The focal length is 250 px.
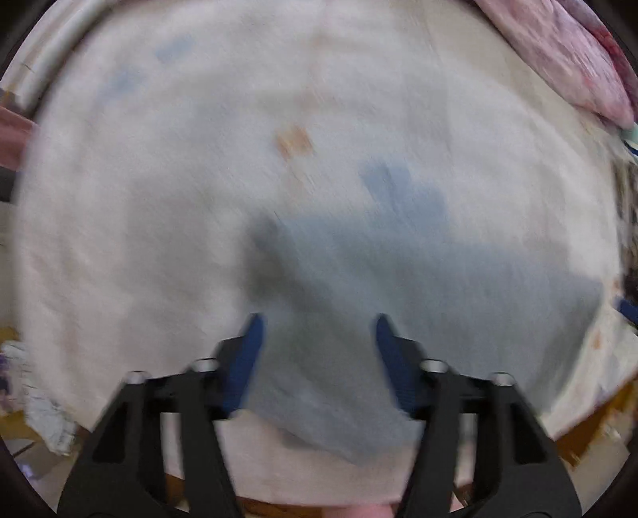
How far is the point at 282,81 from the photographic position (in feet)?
0.713

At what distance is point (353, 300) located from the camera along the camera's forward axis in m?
0.187

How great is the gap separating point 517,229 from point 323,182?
0.214 metres

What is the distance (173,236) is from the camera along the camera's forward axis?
0.213m

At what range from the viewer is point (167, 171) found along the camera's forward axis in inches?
8.54

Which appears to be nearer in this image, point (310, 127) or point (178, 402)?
point (178, 402)

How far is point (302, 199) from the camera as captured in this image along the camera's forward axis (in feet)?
0.685

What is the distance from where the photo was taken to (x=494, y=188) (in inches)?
8.15

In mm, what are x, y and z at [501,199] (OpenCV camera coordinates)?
(194, -66, 206)

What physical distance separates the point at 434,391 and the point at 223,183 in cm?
22.7

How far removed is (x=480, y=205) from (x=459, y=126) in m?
0.096

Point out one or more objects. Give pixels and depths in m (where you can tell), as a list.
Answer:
- grey garment [419, 287]
- pink quilt [566, 52]
- white bedspread [160, 199]: 0.216 m

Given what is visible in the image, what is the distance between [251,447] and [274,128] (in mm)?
337

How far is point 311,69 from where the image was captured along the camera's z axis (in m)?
0.217

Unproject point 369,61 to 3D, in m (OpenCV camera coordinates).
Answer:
(0.059, -0.236, 0.217)

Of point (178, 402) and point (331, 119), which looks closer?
point (178, 402)

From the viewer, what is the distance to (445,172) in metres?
0.208
